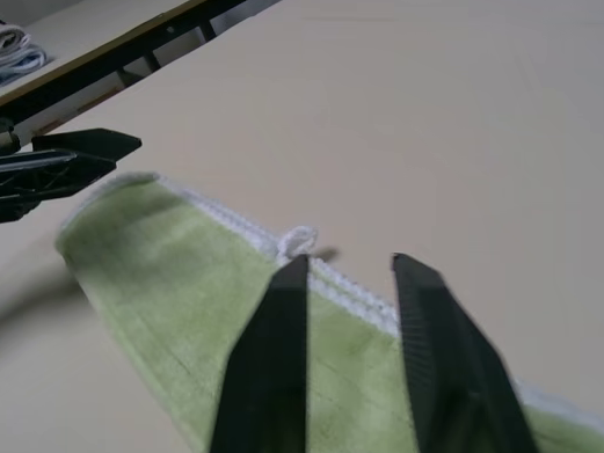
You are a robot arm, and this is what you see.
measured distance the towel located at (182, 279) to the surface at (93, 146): 12.3cm
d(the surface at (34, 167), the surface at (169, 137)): 19.5cm
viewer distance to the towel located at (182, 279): 31.7cm
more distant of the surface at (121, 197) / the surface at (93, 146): the surface at (121, 197)
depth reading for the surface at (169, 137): 49.3cm
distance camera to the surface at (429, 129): 35.6cm
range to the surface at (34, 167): 31.1cm
